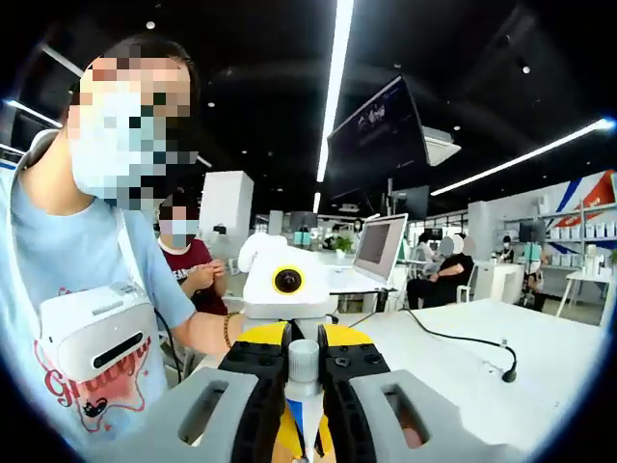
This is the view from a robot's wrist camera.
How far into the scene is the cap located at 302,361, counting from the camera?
I'd estimate 8.2 cm.
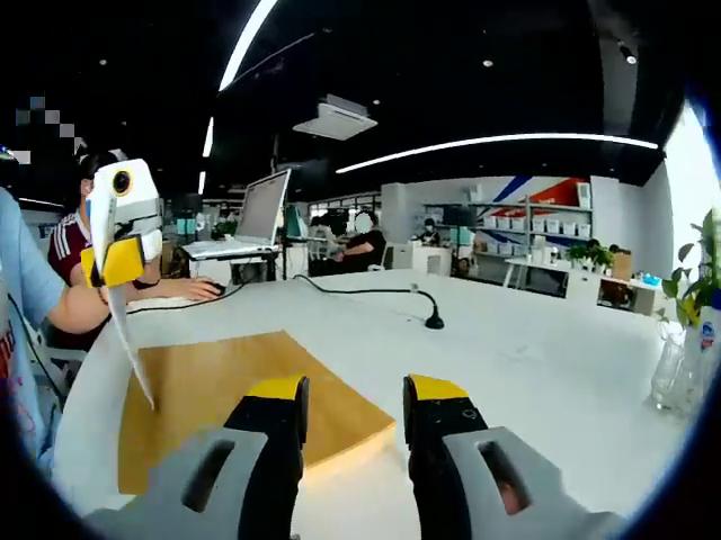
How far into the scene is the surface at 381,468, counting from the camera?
I'd estimate 12.9 cm.
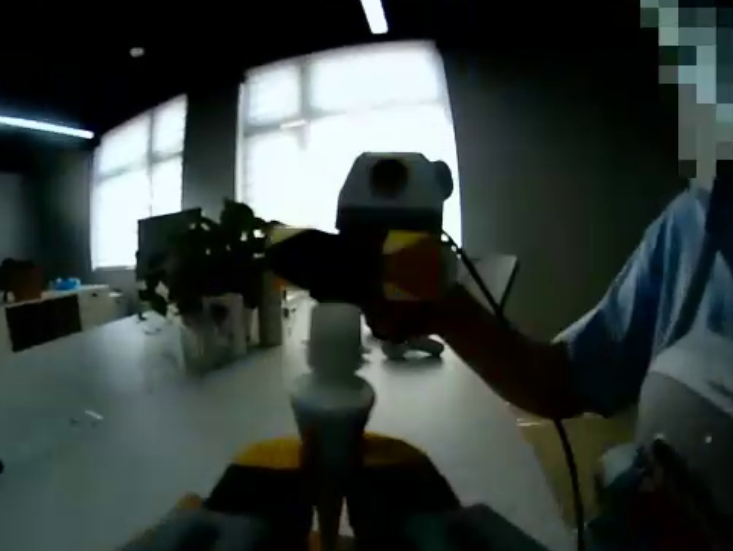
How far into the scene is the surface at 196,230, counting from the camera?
I'd estimate 69.0 cm.
